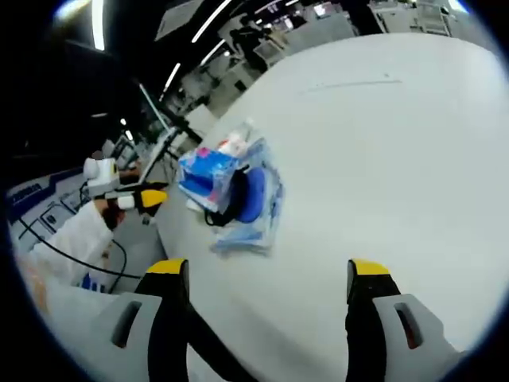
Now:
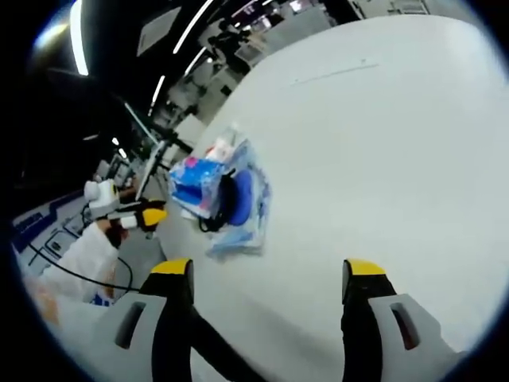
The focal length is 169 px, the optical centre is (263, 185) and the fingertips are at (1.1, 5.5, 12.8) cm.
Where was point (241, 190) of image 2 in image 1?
[253, 187]
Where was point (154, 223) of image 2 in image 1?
[153, 205]
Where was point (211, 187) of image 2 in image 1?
[222, 180]
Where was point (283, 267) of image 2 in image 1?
[291, 270]
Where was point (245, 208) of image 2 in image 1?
[256, 206]
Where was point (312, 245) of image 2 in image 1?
[322, 250]
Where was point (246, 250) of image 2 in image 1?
[254, 248]
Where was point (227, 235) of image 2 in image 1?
[234, 232]
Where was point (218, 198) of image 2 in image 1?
[228, 193]
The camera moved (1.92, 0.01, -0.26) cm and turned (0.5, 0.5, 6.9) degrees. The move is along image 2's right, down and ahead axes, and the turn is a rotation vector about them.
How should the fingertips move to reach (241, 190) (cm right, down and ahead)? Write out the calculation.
Match in image 1: (253, 187)
Lens distortion: small
Without the rotation = (253, 187) rotated by (-0.5, -0.5, -6.9) degrees = (252, 190)
Disparity in x = 252 - 241 = 11 px
Pixels from centre = 252 - 263 = -11 px
Depth = (focal length × move right - pixels from centre × move ahead) / disparity = (169 × 1.92 - (-11) × (-0.26)) / 11 = (324.48 - 2.86) / 11 = 321.62 / 11 = 29.2 cm
Right of the camera = (x - centre x) × depth / focal length = (241 - 263) × 29.2 / 169 = -3.8 cm
Down from the camera = (y - centre y) × depth / focal length = (190 - 185) × 29.2 / 169 = 0.9 cm
From the fingertips = (right, down, depth) - fingertips = (-3.8, 0.9, 29.2) - (1.1, 5.5, 12.8) = (-4.9, -4.6, 16.4) cm
Between the fingers? no
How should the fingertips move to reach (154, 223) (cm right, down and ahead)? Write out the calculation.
Match in image 1: (153, 205)
Lens distortion: too large to triangulate
Estimated depth ≈ 26.4 cm
Right of the camera ≈ -20.6 cm
Down from the camera ≈ 7.1 cm
From the fingertips = (right, down, depth) - fingertips = (-20.6, 7.1, 26.4) - (1.1, 5.5, 12.8) = (-21.7, 1.6, 13.6) cm
Between the fingers? no
